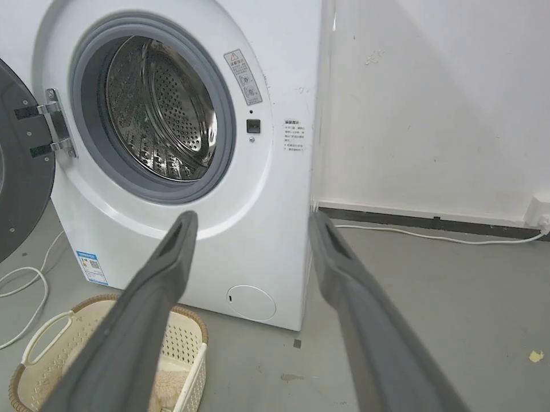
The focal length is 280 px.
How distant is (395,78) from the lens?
32.77 inches

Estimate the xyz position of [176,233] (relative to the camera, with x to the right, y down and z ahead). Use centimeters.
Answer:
(-3.5, 1.0, 9.8)

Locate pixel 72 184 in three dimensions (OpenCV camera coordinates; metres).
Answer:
(-0.449, -0.048, 0.580)

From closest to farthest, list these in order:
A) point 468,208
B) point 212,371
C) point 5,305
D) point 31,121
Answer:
point 31,121 → point 212,371 → point 5,305 → point 468,208

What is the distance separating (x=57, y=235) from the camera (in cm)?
100.4

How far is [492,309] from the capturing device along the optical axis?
738 millimetres

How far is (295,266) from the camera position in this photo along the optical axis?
547 mm

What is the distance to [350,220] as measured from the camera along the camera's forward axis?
1087 millimetres

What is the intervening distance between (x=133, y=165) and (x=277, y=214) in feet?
1.162

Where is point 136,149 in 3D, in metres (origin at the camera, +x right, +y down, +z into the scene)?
(-0.326, -0.134, 0.633)

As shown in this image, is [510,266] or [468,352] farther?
[510,266]

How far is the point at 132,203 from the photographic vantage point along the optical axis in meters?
0.590

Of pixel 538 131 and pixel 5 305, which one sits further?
pixel 538 131

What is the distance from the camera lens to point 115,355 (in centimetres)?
5.9

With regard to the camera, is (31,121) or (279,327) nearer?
(31,121)

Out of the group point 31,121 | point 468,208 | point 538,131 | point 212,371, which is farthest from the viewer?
point 468,208

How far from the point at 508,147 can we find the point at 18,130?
120.7 cm

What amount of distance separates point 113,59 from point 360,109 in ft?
2.252

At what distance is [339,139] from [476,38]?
42.2cm

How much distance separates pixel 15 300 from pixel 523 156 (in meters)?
1.531

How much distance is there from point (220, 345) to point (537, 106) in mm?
1027

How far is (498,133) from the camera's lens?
848mm

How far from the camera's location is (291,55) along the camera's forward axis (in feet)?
1.224
